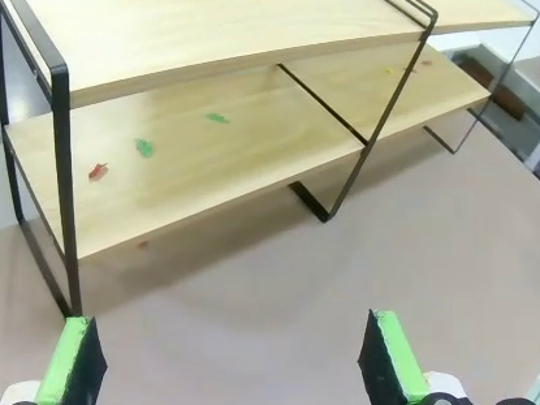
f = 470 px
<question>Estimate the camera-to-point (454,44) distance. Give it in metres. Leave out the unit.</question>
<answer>1.358</answer>
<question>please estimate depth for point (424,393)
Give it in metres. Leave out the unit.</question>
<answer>0.101</answer>
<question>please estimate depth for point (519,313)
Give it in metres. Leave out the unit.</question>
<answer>0.716</answer>
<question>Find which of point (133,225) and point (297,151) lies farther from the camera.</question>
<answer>point (297,151)</answer>
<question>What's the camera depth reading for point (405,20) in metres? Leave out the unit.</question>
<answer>0.482</answer>
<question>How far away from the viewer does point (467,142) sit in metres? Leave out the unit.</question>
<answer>1.004</answer>
